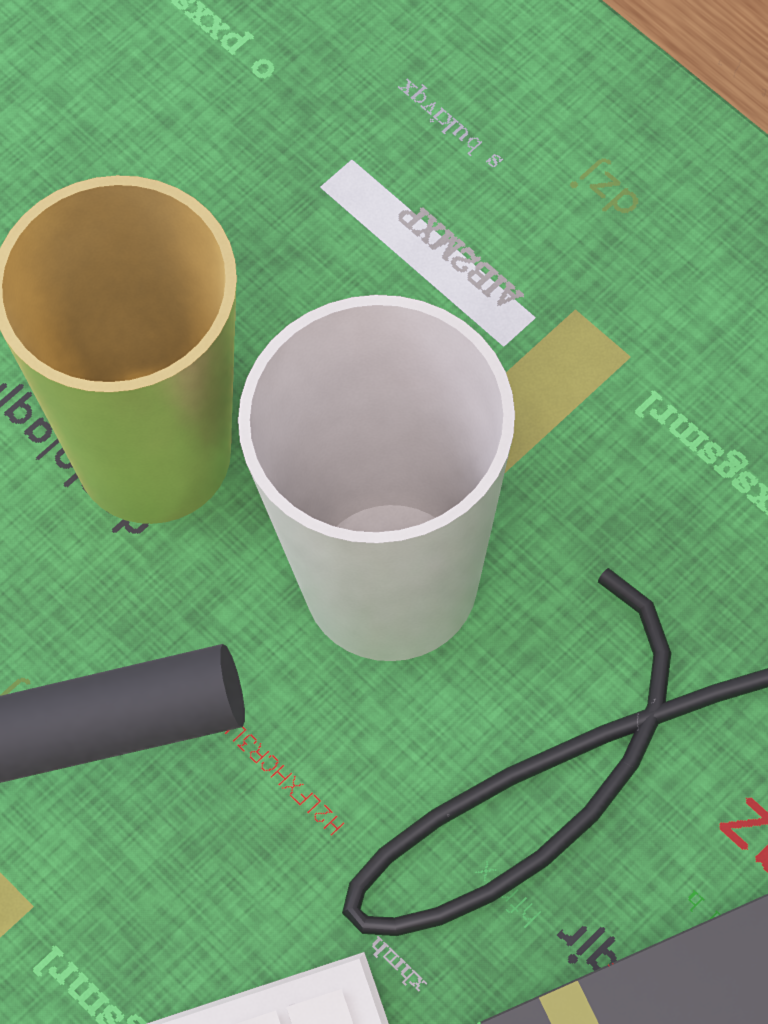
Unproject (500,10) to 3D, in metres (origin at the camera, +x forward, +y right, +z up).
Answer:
(1.068, 0.038, 0.162)

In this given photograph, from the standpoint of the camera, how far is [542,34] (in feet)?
3.490

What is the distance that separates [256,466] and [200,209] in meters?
0.082

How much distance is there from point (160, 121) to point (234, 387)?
3.89 inches

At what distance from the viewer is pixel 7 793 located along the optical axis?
3.156 feet

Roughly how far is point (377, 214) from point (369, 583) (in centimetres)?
17.5

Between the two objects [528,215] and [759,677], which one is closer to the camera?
[759,677]

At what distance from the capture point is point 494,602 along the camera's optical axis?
3.220ft

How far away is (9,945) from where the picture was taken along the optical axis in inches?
37.11

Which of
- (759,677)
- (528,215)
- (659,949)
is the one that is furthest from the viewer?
(528,215)

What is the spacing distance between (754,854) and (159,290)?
23.6cm

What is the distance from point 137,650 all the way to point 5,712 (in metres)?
0.133

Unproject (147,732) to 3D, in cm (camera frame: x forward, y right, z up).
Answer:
(84.4, -6.0, -5.6)

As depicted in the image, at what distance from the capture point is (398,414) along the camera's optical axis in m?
0.947

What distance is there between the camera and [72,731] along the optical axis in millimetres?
845

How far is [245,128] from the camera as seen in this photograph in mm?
1053

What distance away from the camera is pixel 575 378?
3.319 ft

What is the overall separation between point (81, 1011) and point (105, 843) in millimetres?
50

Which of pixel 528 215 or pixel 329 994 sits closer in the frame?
pixel 329 994

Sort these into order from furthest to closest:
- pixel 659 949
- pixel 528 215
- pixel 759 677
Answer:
pixel 528 215, pixel 759 677, pixel 659 949

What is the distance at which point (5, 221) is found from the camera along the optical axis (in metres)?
1.042

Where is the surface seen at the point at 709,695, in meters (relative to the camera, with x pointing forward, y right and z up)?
(0.961, 0.094, -0.053)
